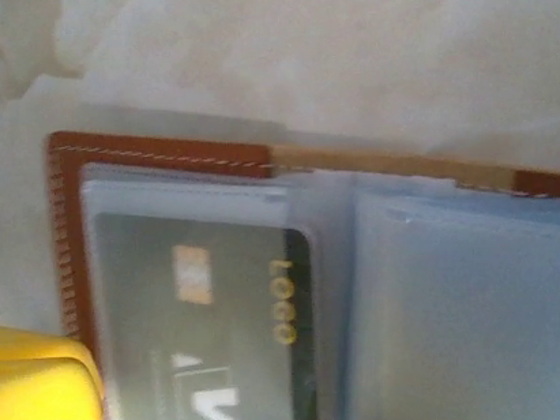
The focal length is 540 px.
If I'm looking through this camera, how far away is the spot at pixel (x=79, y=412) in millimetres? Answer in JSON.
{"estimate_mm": 103}
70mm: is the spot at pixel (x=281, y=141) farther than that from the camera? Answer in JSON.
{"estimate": true}
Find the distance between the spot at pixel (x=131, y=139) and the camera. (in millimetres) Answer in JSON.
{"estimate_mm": 119}
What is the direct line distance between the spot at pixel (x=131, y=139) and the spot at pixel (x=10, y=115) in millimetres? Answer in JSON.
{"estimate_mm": 52}
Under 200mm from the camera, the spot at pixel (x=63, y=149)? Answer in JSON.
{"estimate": true}
